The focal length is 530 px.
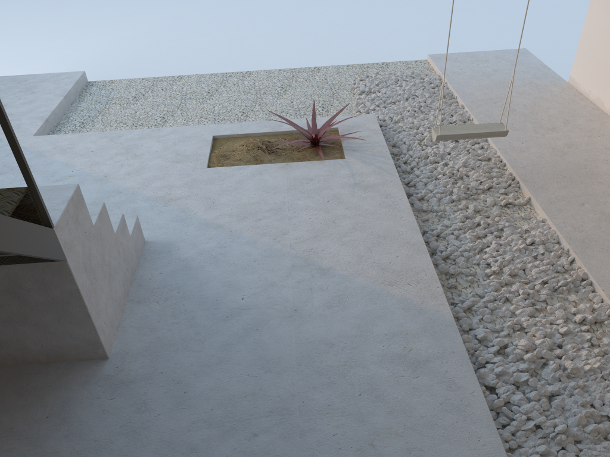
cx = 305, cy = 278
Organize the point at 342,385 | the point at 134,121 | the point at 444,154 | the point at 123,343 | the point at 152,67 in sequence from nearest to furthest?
the point at 342,385 < the point at 123,343 < the point at 444,154 < the point at 134,121 < the point at 152,67

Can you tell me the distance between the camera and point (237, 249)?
3.05m

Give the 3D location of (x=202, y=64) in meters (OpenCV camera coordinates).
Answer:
(-1.56, -3.25, 7.98)

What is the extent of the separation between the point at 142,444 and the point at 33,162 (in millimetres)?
2869

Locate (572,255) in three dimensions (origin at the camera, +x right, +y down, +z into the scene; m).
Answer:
(1.53, -0.13, 3.00)

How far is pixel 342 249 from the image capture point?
118 inches

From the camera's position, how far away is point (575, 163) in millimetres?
3755

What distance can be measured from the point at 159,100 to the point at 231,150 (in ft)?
5.43

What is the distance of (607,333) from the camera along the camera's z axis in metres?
2.55

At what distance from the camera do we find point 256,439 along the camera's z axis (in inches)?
81.8

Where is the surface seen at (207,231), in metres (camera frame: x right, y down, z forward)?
(-0.59, -0.28, 3.20)

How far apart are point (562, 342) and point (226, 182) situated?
91.8 inches

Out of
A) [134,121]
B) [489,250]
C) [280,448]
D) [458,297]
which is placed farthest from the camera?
[134,121]

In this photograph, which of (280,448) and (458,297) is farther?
(458,297)

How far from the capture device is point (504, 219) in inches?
131

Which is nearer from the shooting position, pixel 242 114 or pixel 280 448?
pixel 280 448

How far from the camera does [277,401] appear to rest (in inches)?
87.1

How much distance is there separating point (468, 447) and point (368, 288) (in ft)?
3.23

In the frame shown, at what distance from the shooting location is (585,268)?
9.44ft

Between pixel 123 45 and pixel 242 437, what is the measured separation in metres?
8.72

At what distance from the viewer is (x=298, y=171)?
3.73 meters

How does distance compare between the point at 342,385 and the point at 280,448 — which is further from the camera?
the point at 342,385

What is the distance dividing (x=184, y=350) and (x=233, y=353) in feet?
0.78
